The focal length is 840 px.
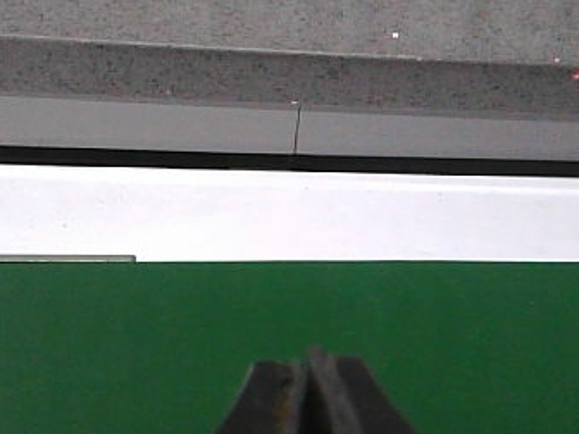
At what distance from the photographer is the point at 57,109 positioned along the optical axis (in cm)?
57.6

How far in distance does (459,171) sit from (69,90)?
28.5cm

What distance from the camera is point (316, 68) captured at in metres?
0.561

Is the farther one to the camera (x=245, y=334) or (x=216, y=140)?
(x=216, y=140)

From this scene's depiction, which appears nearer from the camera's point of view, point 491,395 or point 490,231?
point 491,395

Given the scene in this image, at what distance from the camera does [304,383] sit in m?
0.113

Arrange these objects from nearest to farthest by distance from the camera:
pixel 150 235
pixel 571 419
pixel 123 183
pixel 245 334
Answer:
pixel 571 419 < pixel 245 334 < pixel 150 235 < pixel 123 183

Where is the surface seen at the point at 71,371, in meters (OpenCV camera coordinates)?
(-0.092, 0.065, 0.360)

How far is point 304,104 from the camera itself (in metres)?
0.580

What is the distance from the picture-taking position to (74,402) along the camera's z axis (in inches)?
13.69

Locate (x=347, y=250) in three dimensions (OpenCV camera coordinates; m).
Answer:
(0.038, 0.022, 0.547)

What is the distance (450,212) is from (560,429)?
0.252 metres

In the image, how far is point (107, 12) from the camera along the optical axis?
573 mm

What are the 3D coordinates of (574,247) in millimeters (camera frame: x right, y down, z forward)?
(192, 20, 569)

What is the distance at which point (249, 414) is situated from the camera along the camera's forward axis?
4.02 inches

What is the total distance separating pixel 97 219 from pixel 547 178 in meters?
0.330

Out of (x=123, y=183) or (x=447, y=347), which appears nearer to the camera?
(x=447, y=347)

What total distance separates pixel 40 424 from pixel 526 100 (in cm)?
39.9

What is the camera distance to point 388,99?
0.581 m

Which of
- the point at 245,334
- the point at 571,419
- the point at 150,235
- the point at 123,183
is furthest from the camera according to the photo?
the point at 123,183

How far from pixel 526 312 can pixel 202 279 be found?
0.520ft

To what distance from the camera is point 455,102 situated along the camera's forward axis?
0.585m

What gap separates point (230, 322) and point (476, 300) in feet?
0.400
